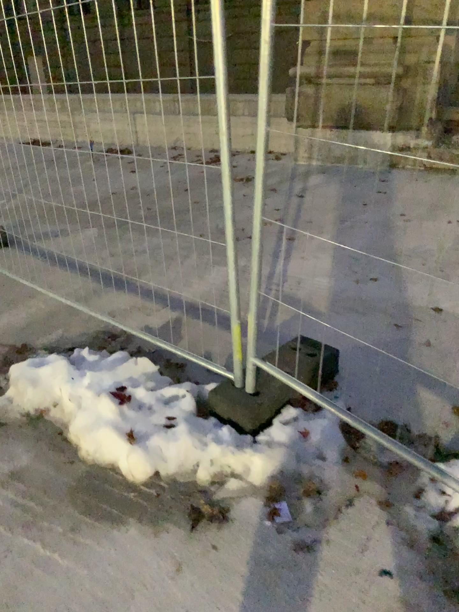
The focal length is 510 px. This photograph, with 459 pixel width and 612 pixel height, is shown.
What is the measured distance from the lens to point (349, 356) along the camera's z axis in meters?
2.61

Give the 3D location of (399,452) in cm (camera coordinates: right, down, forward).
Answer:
(55, 49, 164)

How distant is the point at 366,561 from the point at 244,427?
2.26 ft

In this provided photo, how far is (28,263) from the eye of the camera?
3326 millimetres

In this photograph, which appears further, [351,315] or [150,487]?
[351,315]

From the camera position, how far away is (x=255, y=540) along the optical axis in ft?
5.31

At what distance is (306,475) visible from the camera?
6.06 ft

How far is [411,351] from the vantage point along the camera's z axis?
2.68 metres

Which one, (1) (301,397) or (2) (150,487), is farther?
(1) (301,397)

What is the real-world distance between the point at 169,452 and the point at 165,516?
0.26 metres

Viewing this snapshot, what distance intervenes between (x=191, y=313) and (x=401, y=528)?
1769mm

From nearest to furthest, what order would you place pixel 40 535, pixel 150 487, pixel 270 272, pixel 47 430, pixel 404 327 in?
1. pixel 40 535
2. pixel 150 487
3. pixel 47 430
4. pixel 404 327
5. pixel 270 272

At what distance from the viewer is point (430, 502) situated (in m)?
1.71

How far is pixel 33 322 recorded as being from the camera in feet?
10.3

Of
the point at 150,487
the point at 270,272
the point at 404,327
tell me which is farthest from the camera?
the point at 270,272

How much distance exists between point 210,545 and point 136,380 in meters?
0.87

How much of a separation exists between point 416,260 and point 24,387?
9.07 ft

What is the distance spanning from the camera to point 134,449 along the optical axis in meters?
1.94

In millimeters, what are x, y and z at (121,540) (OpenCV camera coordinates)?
(-347, 784, 1644)

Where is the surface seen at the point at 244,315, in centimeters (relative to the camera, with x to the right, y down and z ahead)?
(6, 6, 201)

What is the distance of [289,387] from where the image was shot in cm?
204

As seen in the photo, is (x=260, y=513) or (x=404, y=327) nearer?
(x=260, y=513)

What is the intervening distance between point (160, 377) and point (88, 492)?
0.65 m
